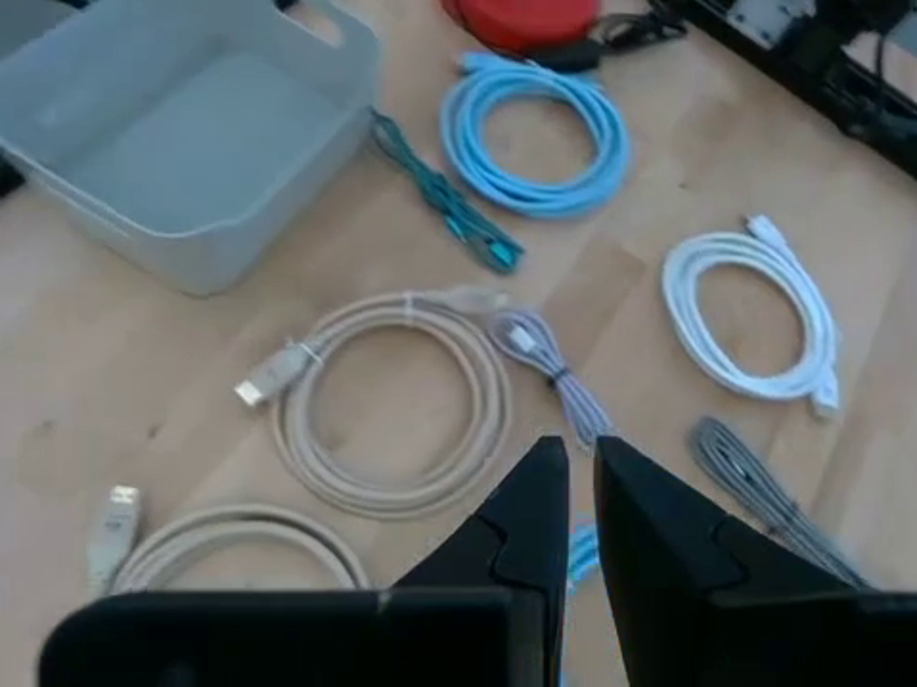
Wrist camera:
Q1. Determine the lateral and vertical displacement of the end effector required to align it with the white connector @ (113, 540) in the tool frame. In cm, please. Format: JSON Positive means left and down.
A1. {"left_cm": 21.9, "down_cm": 14.5}

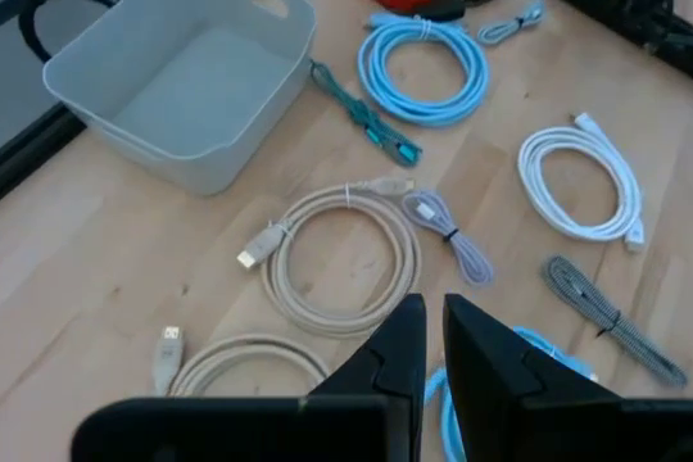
Q2. Determine the lateral and vertical displacement of the end effector required to align it with the grey bin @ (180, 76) in the tool frame. In cm, please. Format: JSON Count left and down as positive.
A2. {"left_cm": 22.5, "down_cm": -6.4}

